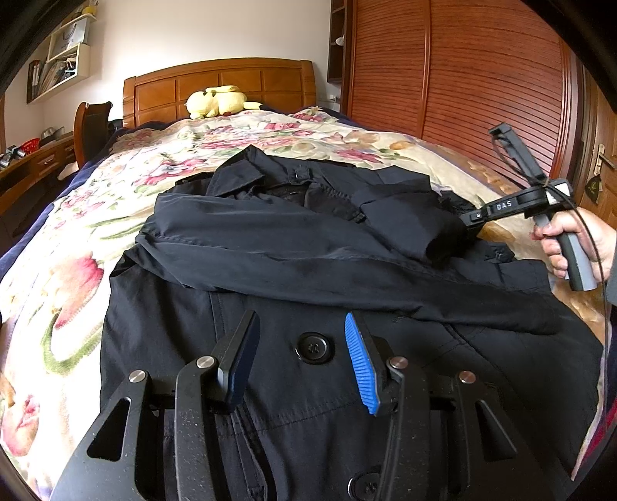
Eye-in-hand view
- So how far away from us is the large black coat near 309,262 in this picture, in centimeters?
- 21.9 centimeters.
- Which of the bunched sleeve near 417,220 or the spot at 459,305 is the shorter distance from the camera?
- The spot at 459,305.
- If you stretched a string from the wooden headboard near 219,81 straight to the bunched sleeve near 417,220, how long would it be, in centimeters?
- 170.7 centimeters.
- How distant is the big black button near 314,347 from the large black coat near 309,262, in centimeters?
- 8.7 centimeters.
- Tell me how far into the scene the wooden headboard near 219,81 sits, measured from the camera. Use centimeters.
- 123.4 centimeters.
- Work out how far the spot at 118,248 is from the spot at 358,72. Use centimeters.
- 160.7 centimeters.
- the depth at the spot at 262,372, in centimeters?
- 13.5 centimeters.
